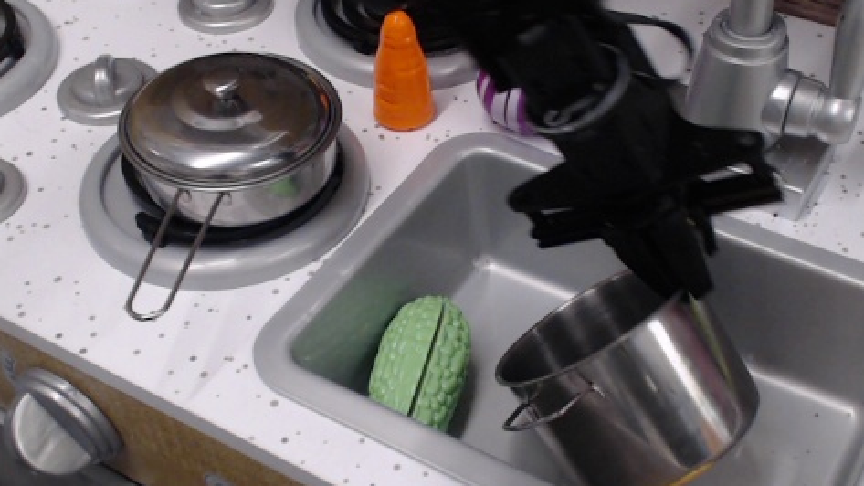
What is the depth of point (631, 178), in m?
0.393
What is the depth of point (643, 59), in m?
0.400
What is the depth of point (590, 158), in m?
0.388
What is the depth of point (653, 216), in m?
0.419
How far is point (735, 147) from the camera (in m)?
0.387
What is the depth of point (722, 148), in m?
0.390
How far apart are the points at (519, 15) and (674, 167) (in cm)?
8.2
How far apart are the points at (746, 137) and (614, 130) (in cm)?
4.9
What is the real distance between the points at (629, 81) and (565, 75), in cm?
2.4
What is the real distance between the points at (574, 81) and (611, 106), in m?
0.015
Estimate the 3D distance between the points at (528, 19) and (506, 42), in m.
0.011
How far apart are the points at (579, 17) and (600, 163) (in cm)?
5.5
